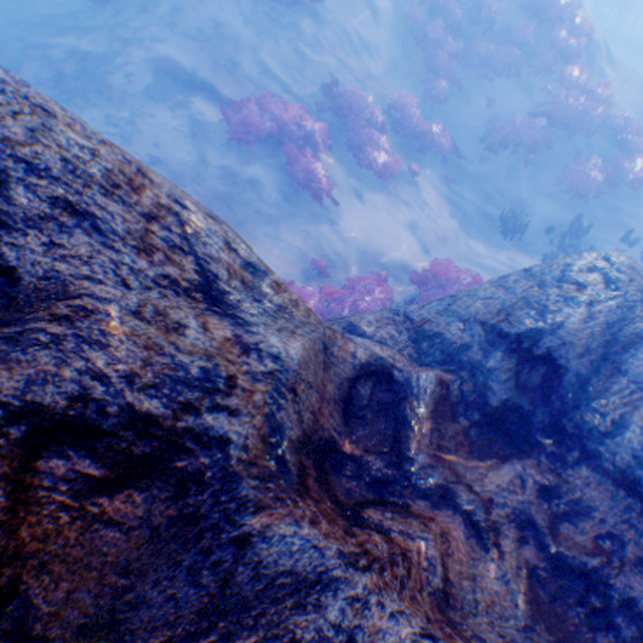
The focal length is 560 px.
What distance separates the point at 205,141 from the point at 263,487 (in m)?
10.9

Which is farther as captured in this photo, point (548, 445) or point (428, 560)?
point (548, 445)

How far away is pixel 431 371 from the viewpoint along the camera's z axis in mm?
4728

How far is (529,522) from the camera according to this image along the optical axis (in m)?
4.27

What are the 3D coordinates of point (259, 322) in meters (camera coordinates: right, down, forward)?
(-0.32, 0.00, 3.20)

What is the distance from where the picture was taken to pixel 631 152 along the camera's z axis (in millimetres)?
16480

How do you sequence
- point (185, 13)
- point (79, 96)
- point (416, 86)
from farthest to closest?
point (416, 86)
point (185, 13)
point (79, 96)

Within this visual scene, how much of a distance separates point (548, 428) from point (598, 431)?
0.46 m

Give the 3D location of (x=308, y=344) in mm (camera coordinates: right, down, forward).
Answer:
(-57, 136, 3391)

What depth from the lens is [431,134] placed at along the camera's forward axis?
50.5 feet

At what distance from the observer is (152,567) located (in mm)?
2427

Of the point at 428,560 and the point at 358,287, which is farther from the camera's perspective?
the point at 358,287

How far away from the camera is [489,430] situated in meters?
4.92

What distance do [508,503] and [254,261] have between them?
264 cm

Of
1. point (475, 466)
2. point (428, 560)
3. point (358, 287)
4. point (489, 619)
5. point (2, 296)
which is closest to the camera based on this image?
point (2, 296)

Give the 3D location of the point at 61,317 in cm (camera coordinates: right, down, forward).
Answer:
(-105, -2, 248)

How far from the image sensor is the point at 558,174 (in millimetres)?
16113

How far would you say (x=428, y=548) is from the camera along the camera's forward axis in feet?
10.4

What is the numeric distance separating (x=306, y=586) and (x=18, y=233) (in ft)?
6.36

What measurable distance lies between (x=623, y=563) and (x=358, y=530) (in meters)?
2.40

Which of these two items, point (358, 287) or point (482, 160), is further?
point (482, 160)

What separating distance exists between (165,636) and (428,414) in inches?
108

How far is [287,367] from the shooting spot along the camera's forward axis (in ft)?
10.0
